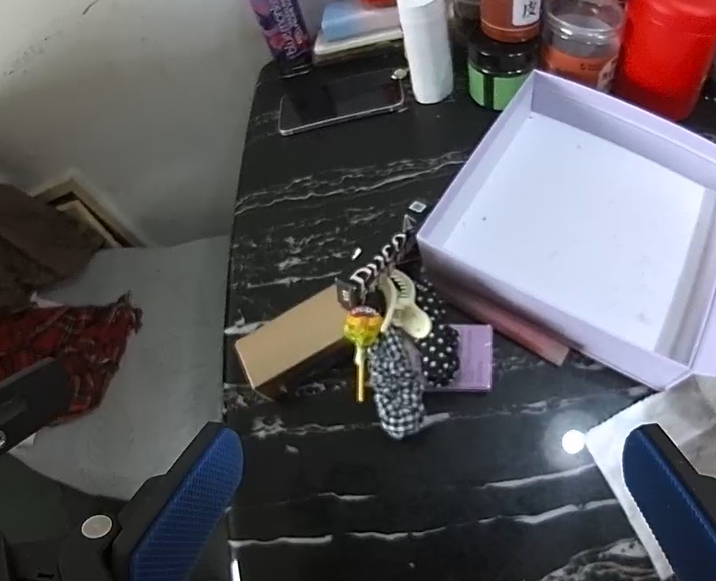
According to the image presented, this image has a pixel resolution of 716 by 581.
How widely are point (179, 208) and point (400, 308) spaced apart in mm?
704

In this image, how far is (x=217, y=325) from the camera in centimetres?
76.1

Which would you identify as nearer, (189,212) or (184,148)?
(184,148)

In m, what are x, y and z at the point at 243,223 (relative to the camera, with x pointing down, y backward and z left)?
(-0.067, -0.462, 0.118)

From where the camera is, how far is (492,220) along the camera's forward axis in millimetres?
389

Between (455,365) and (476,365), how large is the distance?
27mm

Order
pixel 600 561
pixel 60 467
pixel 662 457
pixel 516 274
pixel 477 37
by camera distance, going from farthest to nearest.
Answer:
pixel 60 467, pixel 477 37, pixel 516 274, pixel 600 561, pixel 662 457

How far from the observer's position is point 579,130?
1.341 ft

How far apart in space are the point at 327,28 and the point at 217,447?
522mm

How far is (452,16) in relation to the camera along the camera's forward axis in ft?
1.45

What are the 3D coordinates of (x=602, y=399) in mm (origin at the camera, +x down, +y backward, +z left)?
(84, -308, -182)

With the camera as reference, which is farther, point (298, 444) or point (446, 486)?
point (298, 444)

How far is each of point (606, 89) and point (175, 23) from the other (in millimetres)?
548

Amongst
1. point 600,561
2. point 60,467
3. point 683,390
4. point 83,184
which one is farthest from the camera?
point 83,184

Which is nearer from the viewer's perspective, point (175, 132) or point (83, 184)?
point (175, 132)

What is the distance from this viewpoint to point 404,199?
426mm

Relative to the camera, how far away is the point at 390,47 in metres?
0.52

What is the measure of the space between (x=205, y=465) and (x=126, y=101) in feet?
2.37

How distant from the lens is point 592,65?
0.36 m

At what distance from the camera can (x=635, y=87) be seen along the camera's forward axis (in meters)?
0.38

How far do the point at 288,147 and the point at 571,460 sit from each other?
0.41m

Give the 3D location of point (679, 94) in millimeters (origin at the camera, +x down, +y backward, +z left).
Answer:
(-201, -352, -314)

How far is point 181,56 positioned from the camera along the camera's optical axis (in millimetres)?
576
